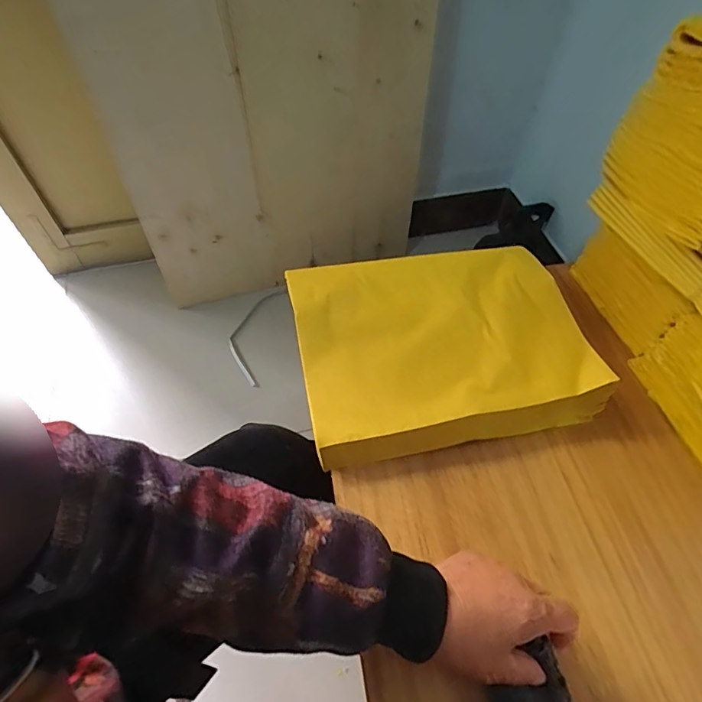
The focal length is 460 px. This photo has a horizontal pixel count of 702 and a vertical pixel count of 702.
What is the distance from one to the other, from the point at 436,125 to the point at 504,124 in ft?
0.647

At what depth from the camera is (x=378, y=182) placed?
3.616 feet

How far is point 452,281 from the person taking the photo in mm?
529

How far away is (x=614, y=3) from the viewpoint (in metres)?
0.974

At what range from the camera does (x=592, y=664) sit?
0.343 meters

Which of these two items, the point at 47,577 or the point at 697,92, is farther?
the point at 697,92

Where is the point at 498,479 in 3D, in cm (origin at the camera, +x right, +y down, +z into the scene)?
(13.8, 12.0, 42.8)

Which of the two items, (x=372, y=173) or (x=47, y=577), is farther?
(x=372, y=173)

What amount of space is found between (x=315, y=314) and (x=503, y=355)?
0.202 metres

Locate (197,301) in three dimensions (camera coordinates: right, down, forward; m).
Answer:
(-0.368, -0.119, 1.101)

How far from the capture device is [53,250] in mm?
1027

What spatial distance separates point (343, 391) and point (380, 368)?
45mm

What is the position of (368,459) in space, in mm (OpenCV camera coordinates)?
(17, 102, 429)

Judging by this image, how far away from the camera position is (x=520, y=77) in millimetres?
1058

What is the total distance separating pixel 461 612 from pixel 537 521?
0.459 ft

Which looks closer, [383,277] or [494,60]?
[383,277]

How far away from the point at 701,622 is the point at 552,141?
1096 millimetres

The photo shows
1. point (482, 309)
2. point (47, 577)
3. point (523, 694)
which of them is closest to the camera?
point (47, 577)

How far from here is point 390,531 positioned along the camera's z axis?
0.403 metres

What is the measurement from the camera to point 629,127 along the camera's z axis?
0.418 metres

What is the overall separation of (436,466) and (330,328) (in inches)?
6.92

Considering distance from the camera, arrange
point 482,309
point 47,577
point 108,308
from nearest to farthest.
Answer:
point 47,577
point 482,309
point 108,308

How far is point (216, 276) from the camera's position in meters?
1.066
